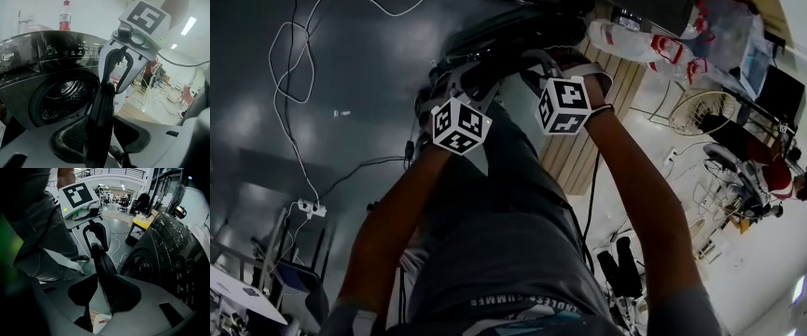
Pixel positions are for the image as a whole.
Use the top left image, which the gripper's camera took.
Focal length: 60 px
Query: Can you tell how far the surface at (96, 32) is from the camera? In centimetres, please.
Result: 95.1
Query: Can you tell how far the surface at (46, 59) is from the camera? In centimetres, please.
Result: 14.3
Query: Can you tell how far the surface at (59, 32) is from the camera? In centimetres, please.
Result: 13.6
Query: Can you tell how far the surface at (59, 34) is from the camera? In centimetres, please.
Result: 13.8
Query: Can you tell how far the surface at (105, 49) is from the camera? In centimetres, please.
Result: 13.8
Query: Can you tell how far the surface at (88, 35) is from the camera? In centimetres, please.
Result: 21.4
